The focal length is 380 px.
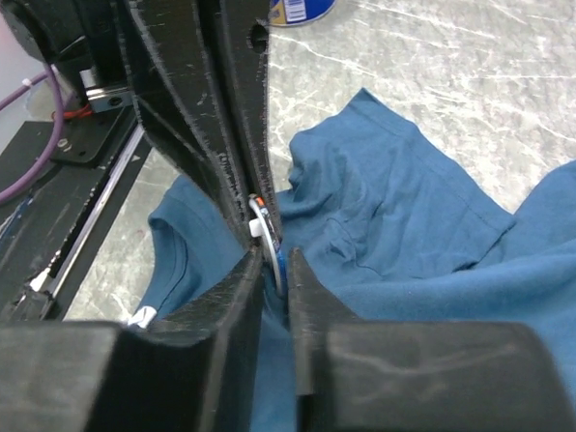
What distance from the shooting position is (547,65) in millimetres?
355

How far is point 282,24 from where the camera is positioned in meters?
0.437

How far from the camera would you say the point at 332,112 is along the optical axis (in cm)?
36.0

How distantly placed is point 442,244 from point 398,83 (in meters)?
0.177

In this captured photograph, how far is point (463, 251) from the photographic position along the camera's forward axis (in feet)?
0.882

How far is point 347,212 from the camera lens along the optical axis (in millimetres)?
297

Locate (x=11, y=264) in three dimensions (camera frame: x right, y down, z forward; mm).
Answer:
(-234, 41, 319)

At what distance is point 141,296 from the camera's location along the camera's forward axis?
0.291 metres

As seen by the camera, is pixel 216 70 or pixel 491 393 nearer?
pixel 491 393

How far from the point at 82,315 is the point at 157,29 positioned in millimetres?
250

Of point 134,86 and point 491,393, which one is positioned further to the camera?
point 134,86

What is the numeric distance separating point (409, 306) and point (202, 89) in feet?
0.627

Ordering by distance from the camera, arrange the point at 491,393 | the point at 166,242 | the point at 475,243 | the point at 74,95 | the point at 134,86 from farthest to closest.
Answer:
the point at 74,95, the point at 166,242, the point at 475,243, the point at 134,86, the point at 491,393

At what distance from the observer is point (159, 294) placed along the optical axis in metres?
0.279

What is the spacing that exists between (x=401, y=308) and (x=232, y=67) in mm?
188

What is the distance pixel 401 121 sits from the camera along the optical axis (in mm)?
339

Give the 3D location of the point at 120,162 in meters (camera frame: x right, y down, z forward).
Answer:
(-0.163, -0.052, 0.368)

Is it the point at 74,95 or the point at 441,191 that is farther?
the point at 74,95

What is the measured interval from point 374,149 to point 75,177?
0.917ft

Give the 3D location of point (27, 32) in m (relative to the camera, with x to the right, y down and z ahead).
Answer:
(-0.210, -0.148, 0.301)

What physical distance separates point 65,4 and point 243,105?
0.865ft

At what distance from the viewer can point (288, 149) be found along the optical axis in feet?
1.129

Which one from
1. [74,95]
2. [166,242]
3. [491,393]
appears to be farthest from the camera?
[74,95]
